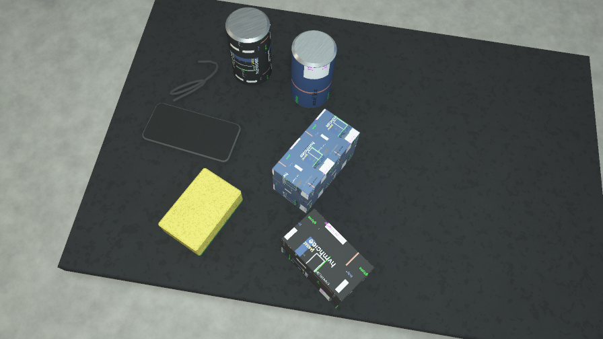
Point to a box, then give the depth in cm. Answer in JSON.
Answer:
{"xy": [314, 160], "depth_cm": 65.8}

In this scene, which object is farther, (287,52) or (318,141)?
(287,52)

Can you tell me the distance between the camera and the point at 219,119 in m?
0.76

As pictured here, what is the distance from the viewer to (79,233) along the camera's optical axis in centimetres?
68.9

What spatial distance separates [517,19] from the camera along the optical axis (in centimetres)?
196.4

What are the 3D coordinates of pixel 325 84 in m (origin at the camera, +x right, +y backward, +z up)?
(0.037, -0.727, 0.131)

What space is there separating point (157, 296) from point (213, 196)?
94.1 centimetres

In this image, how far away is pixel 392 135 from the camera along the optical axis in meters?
0.77

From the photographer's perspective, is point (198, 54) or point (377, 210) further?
point (198, 54)

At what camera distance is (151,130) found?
74.9 cm

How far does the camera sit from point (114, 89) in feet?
5.81

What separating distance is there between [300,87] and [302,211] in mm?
192

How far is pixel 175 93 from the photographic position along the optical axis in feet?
2.56

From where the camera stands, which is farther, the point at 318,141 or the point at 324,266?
the point at 318,141

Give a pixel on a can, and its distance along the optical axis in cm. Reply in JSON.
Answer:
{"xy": [250, 46], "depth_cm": 69.5}

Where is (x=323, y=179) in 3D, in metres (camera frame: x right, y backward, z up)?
(0.031, -0.662, -0.015)

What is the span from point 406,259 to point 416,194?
4.11 inches

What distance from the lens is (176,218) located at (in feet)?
2.18

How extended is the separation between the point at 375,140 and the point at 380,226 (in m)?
0.14
